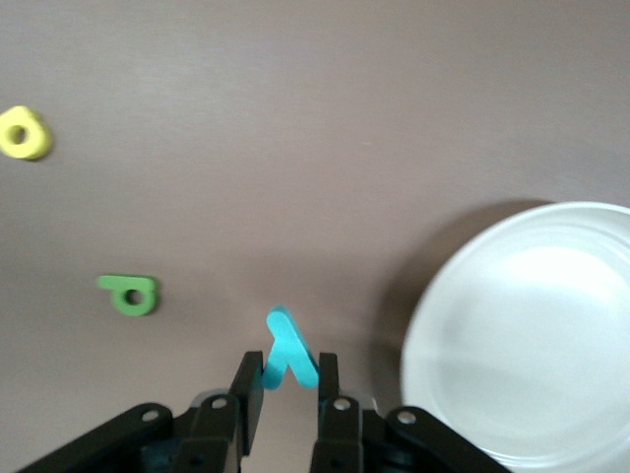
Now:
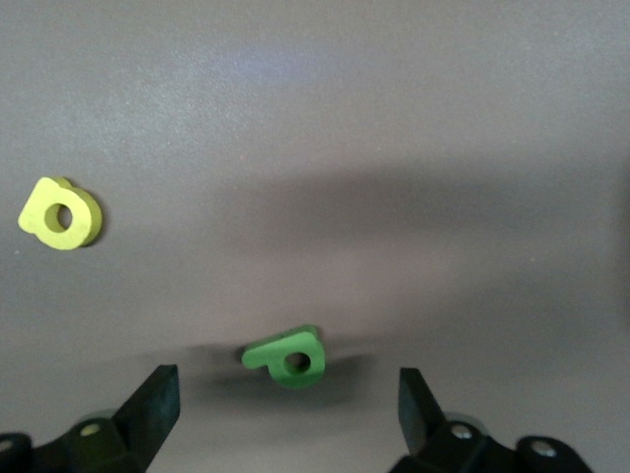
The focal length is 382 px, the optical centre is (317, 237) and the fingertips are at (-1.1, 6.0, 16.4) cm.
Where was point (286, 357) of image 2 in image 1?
[127, 290]
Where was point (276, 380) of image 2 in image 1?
[114, 302]
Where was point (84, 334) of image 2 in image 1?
out of view
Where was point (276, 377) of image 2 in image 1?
[115, 300]
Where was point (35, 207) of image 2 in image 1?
[4, 122]
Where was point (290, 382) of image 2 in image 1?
[123, 308]
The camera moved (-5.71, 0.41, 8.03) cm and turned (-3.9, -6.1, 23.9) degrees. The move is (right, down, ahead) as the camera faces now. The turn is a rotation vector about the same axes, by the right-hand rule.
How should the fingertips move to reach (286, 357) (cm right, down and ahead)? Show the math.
Match in image 1: (127, 290)
Lens distortion: small
With the camera's turn undone = (127, 290) rotated by (3.9, 6.1, -23.9) degrees = (206, 323)
Disparity in x = 206 - 286 = -80 px
Pixels from centre = 206 - 317 = -111 px
Depth = (focal length * move right - pixels from centre * move ahead) / disparity = (382 * (-5.71) - (-111) * 8.03) / (-80) = (-2181.22 - (-891.33)) / (-80) = -1289.89 / (-80) = 16.1 cm
Right of the camera = (x - centre x) * depth / focal length = (286 - 317) * 16.1 / 382 = -1.3 cm
Down from the camera = (y - centre y) * depth / focal length = (357 - 237) * 16.1 / 382 = 5.1 cm
Offset = (right, down, depth) - fingertips = (-1.3, 5.1, 16.1) - (-1.1, 6.0, 16.4) = (-0.2, -0.9, -0.3) cm
Is that point where the fingertips would close? yes
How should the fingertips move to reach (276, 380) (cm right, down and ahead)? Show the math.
Match in image 1: (114, 302)
Lens distortion: small
With the camera's turn undone = (114, 302) rotated by (3.9, 6.1, -23.9) degrees = (200, 338)
Disparity in x = 200 - 276 = -76 px
Pixels from centre = 200 - 317 = -117 px
Depth = (focal length * move right - pixels from centre * move ahead) / disparity = (382 * (-5.71) - (-117) * 8.03) / (-76) = (-2181.22 - (-939.51)) / (-76) = -1241.71 / (-76) = 16.3 cm
Right of the camera = (x - centre x) * depth / focal length = (276 - 317) * 16.3 / 382 = -1.7 cm
Down from the camera = (y - centre y) * depth / focal length = (380 - 237) * 16.3 / 382 = 6.1 cm
Offset = (right, down, depth) - fingertips = (-1.7, 6.1, 16.3) - (-1.1, 6.0, 16.4) = (-0.6, 0.1, -0.1) cm
Is that point where the fingertips would close? yes
